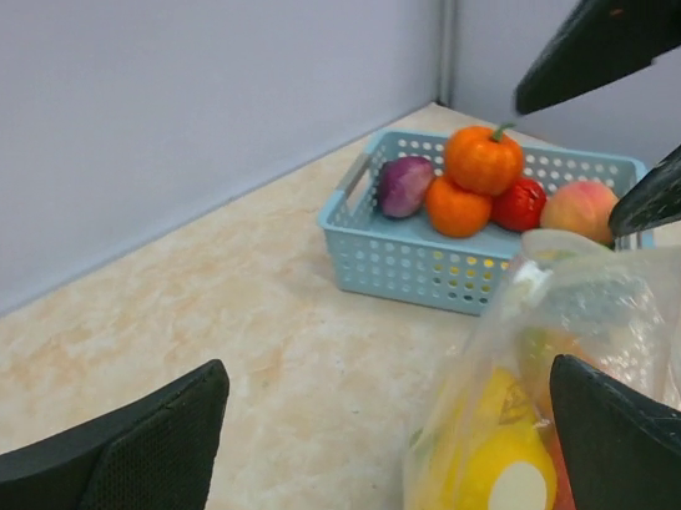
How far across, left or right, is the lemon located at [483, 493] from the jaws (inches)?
right: 1.5in
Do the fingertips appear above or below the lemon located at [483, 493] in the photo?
above
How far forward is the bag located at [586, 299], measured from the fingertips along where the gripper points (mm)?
69mm
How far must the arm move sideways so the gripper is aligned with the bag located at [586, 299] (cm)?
right: 8.4cm
